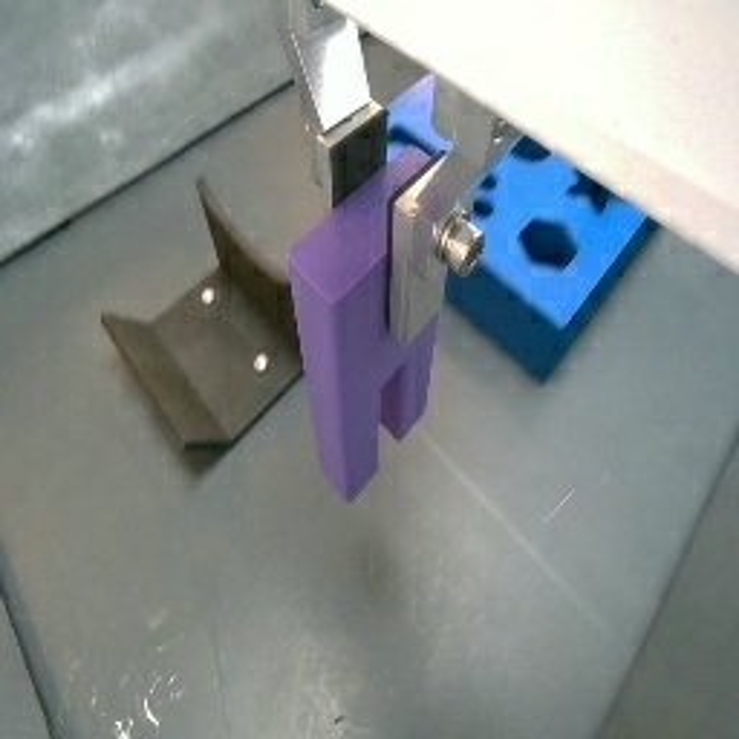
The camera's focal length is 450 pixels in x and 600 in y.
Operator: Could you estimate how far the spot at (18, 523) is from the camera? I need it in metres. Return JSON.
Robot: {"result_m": 0.304}
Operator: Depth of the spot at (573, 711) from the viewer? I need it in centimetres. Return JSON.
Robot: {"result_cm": 24.2}
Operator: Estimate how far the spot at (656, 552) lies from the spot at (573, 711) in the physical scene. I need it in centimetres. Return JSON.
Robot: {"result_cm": 9.5}
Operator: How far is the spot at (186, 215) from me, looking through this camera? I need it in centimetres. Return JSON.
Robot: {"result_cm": 44.4}
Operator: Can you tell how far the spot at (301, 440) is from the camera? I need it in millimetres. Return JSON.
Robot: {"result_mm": 324}
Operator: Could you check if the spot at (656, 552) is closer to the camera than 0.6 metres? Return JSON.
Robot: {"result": true}
